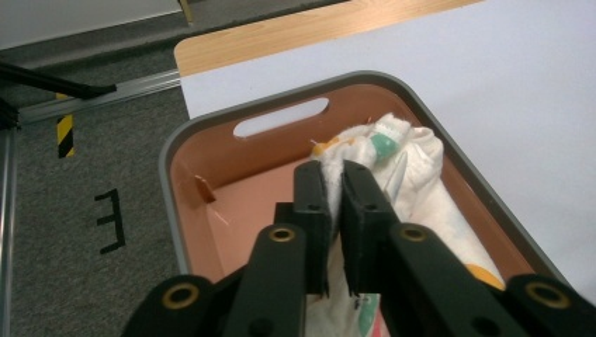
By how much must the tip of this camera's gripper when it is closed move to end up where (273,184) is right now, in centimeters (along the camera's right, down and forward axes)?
(-3.3, 0.8, 17.5)

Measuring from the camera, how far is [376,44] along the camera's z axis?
39.2 centimetres

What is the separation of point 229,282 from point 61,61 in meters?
1.478

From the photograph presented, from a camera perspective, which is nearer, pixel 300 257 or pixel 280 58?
pixel 300 257

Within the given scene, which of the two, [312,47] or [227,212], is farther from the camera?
[312,47]

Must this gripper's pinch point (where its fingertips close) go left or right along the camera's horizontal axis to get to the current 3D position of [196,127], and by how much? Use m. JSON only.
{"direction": "left", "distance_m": 0.083}

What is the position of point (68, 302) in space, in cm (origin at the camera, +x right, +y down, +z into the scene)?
(-60.0, 35.0, 78.9)

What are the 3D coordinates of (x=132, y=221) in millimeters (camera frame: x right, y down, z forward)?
(-487, 155, 894)

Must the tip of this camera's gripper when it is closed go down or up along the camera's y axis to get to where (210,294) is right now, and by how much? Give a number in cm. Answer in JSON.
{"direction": "down", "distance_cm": 1.7}

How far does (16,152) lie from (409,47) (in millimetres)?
1247

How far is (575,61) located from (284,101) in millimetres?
402

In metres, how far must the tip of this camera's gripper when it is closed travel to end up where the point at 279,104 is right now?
0.136

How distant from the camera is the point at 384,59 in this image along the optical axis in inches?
14.93

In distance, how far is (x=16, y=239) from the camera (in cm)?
87.0

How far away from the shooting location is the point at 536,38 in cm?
40.5

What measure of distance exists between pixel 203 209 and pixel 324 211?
20.1 cm

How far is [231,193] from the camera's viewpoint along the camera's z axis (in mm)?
282

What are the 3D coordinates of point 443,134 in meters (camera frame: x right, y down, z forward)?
(0.103, -0.025, 0.215)

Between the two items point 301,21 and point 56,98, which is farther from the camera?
point 56,98

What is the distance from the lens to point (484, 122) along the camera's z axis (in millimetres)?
335

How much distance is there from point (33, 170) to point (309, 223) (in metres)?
1.237

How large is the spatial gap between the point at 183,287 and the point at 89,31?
1.472 metres

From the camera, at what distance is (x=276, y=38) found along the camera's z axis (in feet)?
1.393

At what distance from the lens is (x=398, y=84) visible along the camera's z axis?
0.240 meters

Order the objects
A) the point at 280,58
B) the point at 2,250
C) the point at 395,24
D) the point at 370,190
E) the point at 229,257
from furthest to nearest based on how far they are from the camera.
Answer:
the point at 2,250
the point at 395,24
the point at 280,58
the point at 229,257
the point at 370,190

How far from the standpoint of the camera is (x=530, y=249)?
17.8cm

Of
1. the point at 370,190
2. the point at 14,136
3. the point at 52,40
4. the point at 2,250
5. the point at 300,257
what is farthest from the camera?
the point at 52,40
